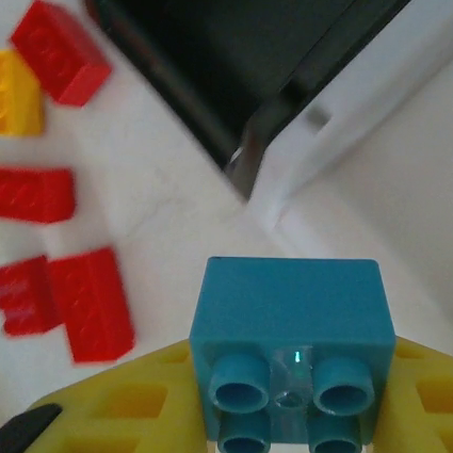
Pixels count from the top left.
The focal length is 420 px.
Which way, left or right, should the small red plastic brick at column 70, row 67 be dragged across the image to reach the blue lego at column 293, row 339?
Answer: right
is the small red plastic brick at column 70, row 67 too wide for a gripper opening of 1.7 centimetres? Return a boolean.
Answer: true
In the image, should the small red plastic brick at column 70, row 67 move up or down to reach the blue lego at column 293, row 339?
Answer: down
Thinking about the small red plastic brick at column 70, row 67, would the blue lego at column 293, row 339 need to go farther away from the camera or closer to the camera to end up in the same spot?
Answer: farther
